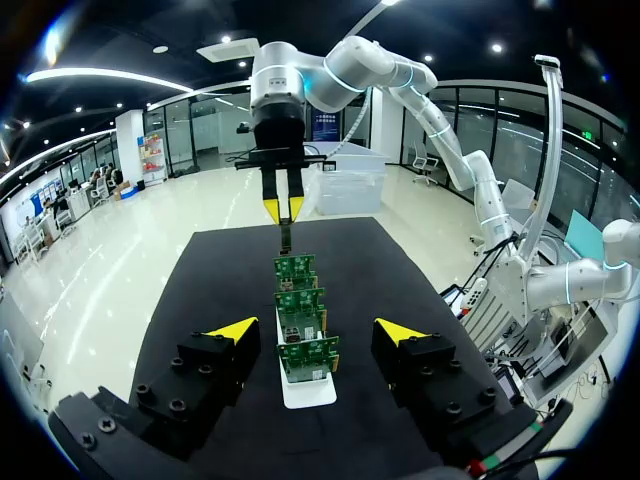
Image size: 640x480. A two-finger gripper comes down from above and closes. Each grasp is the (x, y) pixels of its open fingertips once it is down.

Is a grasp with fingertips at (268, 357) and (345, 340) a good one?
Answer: Yes

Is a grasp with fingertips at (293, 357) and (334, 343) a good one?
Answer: No

